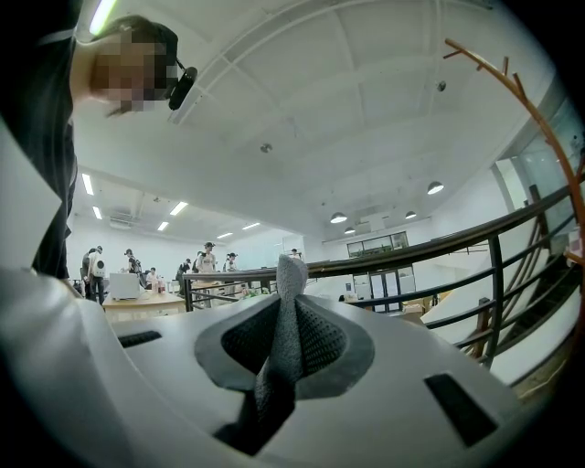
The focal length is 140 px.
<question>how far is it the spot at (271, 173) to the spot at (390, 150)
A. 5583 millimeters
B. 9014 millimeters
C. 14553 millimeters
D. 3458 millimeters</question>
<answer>D. 3458 millimeters</answer>
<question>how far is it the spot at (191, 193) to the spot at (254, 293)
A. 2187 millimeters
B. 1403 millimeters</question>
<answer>A. 2187 millimeters</answer>
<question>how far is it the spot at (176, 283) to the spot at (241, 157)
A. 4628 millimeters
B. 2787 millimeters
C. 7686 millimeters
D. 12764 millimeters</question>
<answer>A. 4628 millimeters</answer>
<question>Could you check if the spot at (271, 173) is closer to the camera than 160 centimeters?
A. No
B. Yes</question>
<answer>A. No</answer>
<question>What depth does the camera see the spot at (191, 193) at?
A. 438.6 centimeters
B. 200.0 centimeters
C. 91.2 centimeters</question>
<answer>B. 200.0 centimeters</answer>
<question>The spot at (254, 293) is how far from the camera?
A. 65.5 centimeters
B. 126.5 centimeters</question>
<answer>A. 65.5 centimeters</answer>
